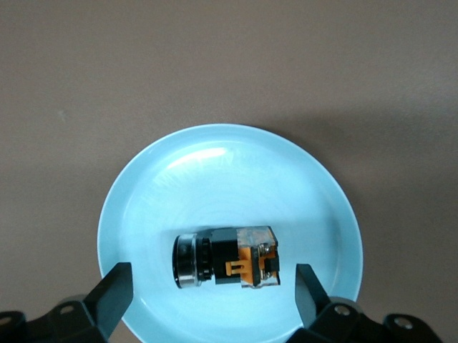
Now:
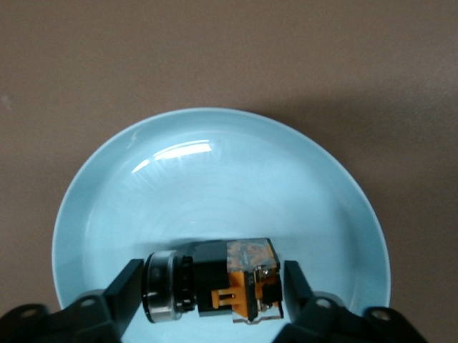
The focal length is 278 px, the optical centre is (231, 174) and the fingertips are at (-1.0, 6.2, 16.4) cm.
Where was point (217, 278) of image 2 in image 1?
[229, 253]
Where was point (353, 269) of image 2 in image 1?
[336, 250]
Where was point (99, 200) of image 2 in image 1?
[135, 195]
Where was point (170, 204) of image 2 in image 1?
[191, 198]
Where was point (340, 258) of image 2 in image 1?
[325, 242]
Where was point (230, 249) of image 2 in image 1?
[239, 233]
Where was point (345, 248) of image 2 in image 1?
[329, 234]
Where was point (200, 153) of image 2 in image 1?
[216, 158]
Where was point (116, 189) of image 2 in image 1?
[148, 186]
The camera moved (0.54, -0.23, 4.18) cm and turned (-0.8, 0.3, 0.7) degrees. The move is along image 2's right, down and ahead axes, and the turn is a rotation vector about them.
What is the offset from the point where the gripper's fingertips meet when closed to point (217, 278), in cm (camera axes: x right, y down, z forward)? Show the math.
Same point in image 1: (229, 253)
Lens distortion: small
Without the rotation = (229, 253) rotated by (0.8, -0.3, -0.7) degrees = (228, 249)
Parallax in y = 249 − 278 = -29 px
Pixels from centre = 249 − 174 = 75 px
Depth = (focal length × move down − pixels from centre × move ahead) ÷ parallax = (278 × (-0.23) − 75 × 4.18) ÷ (-29) = (-63.94 − 313.5) ÷ (-29) = -377.44 ÷ (-29) = 13.0 cm
Right of the camera = (x − centre x) × depth ÷ focal length = (217 − 231) × 13.0 ÷ 278 = -0.7 cm
Down from the camera = (y − centre y) × depth ÷ focal length = (278 − 174) × 13.0 ÷ 278 = 4.9 cm
Offset = (right, down, depth) − fingertips = (-0.7, 4.9, 13.0) − (-1.0, 6.2, 16.4) = (0.3, -1.3, -3.4) cm
Would closing now pinch that exact spot? maybe
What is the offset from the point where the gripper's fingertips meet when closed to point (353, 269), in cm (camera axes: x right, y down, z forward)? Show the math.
Same point in image 1: (336, 250)
Lens distortion: small
Without the rotation = (336, 250) rotated by (0.8, -0.3, -0.7) degrees = (335, 244)
Parallax in y = 244 − 269 = -25 px
Pixels from centre = 244 − 174 = 70 px
Depth = (focal length × move down − pixels from centre × move ahead) ÷ parallax = (278 × (-0.23) − 70 × 4.18) ÷ (-25) = (-63.94 − 292.6) ÷ (-25) = -356.54 ÷ (-25) = 14.3 cm
Right of the camera = (x − centre x) × depth ÷ focal length = (353 − 231) × 14.3 ÷ 278 = 6.3 cm
Down from the camera = (y − centre y) × depth ÷ focal length = (269 − 174) × 14.3 ÷ 278 = 4.9 cm
Offset = (right, down, depth) − fingertips = (6.3, 4.9, 14.3) − (-1.0, 6.2, 16.4) = (7.3, -1.3, -2.1) cm
Would closing now pinch that exact spot? no
